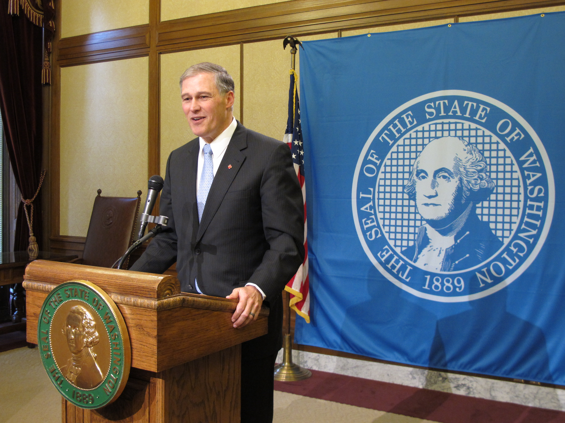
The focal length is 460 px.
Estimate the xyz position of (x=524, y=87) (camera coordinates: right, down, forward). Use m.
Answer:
(1.55, -0.79, 2.95)

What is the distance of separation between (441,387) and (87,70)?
4439mm

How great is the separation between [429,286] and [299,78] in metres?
1.88

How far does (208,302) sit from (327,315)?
2521 millimetres

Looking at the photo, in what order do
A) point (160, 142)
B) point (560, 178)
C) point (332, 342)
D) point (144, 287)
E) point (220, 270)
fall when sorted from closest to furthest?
point (144, 287), point (220, 270), point (560, 178), point (332, 342), point (160, 142)

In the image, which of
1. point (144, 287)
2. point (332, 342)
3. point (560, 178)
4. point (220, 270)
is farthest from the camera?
point (332, 342)

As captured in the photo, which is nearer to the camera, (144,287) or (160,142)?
(144,287)

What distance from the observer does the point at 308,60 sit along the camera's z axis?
3521mm

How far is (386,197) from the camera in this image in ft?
10.9

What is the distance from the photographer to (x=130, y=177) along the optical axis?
460cm

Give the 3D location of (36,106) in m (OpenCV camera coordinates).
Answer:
(-2.64, -1.13, 4.97)

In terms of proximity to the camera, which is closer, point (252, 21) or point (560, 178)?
point (560, 178)

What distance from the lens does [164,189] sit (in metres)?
1.78

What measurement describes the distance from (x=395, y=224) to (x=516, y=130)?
984 mm

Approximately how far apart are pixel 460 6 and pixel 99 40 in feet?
11.4

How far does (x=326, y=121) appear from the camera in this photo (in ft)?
11.4

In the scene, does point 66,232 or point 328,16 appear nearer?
point 328,16

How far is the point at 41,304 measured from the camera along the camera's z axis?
1.18m

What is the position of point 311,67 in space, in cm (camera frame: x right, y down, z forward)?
(22, -109, 352)

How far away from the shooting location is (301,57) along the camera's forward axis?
352 centimetres

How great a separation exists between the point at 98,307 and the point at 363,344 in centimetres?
267

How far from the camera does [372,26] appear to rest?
3.49 meters

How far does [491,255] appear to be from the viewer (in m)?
3.01
